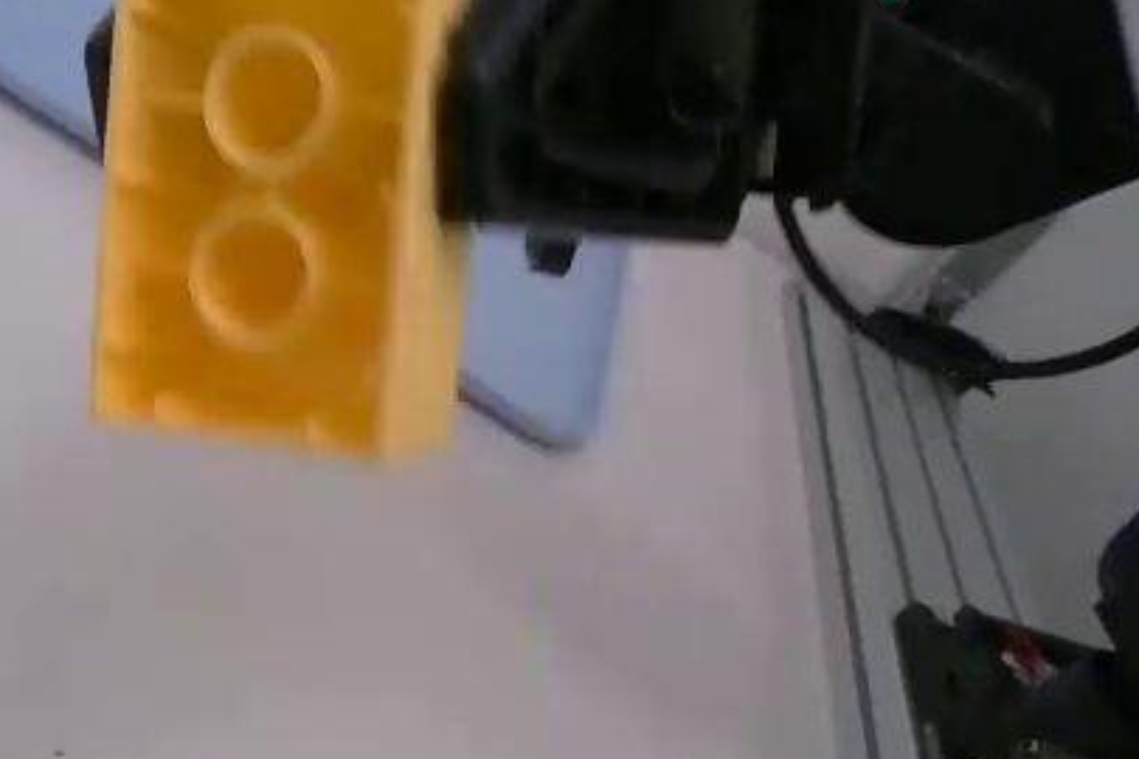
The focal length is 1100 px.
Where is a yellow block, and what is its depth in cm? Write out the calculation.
Pixel: (285, 276)
Endpoints: (104, 170), (433, 190)
Span in the image = √((433 - 104)² + (190 - 170)²) = 330 px
Real span ≈ 3.1 cm
Depth = focal length · real span / span in the image = 1100 · 3.1 / 330 = 10.3 cm
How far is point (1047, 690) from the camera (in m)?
0.413
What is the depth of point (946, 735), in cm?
45.3
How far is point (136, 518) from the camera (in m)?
0.358
